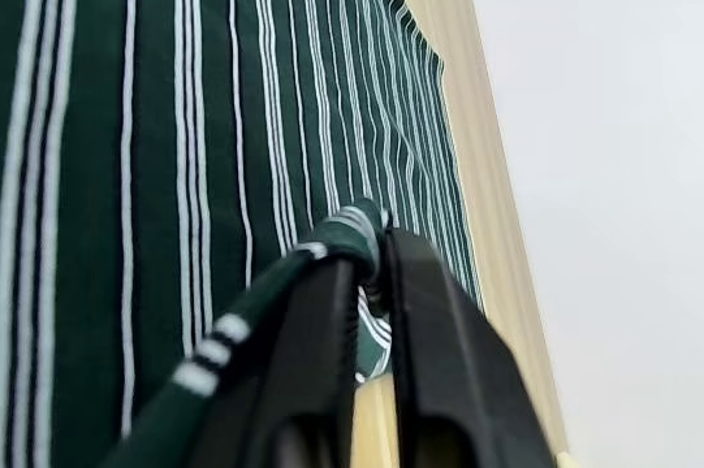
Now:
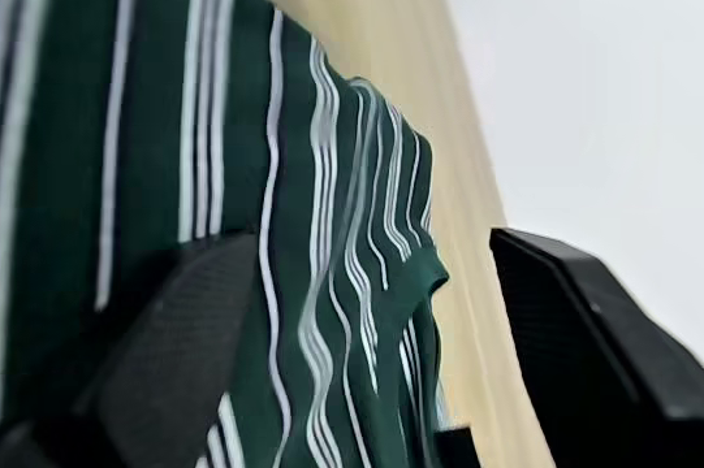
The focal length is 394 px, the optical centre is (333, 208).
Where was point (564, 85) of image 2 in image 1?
out of view
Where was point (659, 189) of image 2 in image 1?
[583, 36]
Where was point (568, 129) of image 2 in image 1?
out of view
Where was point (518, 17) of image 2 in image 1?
out of view
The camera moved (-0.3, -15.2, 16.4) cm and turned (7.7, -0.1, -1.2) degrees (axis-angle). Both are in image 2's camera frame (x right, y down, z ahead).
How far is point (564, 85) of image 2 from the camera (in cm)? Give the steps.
In image 1: out of view, so can't triangulate
Estimated depth ≈ 55.2 cm
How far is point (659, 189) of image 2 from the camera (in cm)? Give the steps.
In image 1: (583, 36)
Lens distortion: small
Without the rotation = (583, 36) rotated by (-7.7, 0.1, 1.2) degrees = (575, 101)
Parallax in y = 101 − 189 = -88 px
Pixels from centre = 101 − 208 = -107 px
Depth = (focal length × move down − pixels from centre × move ahead) / parallax = (394 × (-15.2) − (-107) × 16.4) / (-88) = (-5988.8 − (-1754.8)) / (-88) = -4234 / (-88) = 48.1 cm
